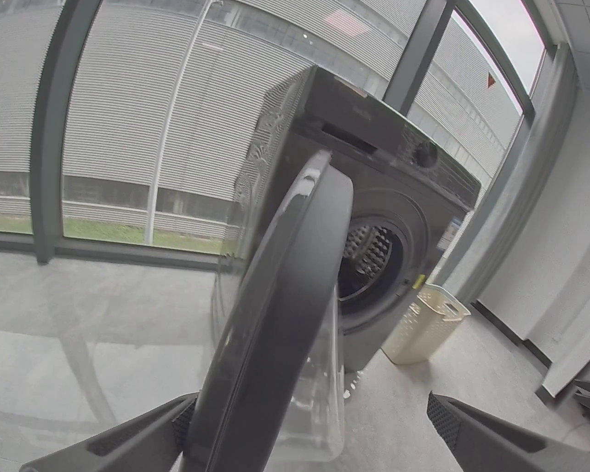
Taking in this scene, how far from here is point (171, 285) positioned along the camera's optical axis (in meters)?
1.001

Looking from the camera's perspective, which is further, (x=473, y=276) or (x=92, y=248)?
(x=473, y=276)

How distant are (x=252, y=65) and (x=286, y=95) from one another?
0.702m

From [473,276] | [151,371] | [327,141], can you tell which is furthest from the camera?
[473,276]

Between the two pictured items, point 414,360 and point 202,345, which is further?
point 414,360

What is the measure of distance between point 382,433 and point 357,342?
349 mm

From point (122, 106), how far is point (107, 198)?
0.410 m

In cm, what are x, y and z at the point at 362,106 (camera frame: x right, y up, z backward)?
(11.4, 23.4, -39.8)

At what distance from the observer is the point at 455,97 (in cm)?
121.8

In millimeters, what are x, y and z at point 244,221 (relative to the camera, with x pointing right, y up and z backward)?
(-111, 32, -531)

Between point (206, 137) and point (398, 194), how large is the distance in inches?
34.11

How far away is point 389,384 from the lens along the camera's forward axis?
83.9cm

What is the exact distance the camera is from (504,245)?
183.5 centimetres

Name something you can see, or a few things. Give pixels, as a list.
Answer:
- door (267,321)

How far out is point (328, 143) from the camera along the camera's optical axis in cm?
41.5

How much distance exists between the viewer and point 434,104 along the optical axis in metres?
1.196

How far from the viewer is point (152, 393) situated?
1.734 ft

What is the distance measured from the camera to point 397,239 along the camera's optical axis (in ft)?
1.956
